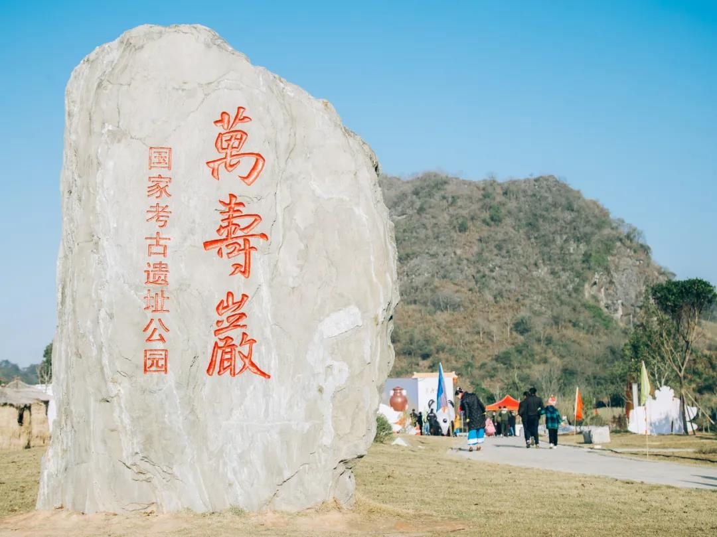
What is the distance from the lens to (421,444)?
23.3 metres

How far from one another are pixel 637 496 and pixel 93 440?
7778 mm

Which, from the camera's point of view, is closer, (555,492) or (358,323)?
(358,323)

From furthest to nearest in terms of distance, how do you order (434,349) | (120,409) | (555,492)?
(434,349), (555,492), (120,409)

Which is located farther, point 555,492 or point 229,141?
point 555,492

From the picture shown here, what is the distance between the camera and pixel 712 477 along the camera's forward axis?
50.2 feet

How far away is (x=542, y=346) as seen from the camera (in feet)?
240

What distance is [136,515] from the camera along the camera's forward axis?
9578 millimetres

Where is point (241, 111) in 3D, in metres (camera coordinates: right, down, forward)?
(-1.39, -1.85, 10.26)

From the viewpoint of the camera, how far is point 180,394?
31.7ft

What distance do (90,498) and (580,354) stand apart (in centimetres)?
6438

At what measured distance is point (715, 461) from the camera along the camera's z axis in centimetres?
1844

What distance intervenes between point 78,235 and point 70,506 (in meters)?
3.11

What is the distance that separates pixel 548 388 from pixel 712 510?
43.9 m

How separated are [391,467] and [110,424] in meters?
6.96

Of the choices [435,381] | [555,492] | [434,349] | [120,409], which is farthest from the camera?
[434,349]

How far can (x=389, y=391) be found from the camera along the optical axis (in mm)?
41906

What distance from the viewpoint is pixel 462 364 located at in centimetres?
7131

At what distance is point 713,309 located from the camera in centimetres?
7431

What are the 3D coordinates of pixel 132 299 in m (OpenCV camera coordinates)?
(-2.54, 0.34, 9.73)

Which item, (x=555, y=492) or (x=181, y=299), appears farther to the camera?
(x=555, y=492)

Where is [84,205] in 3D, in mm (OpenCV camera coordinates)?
(-3164, -729, 10016)

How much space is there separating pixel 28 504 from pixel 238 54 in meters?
6.49
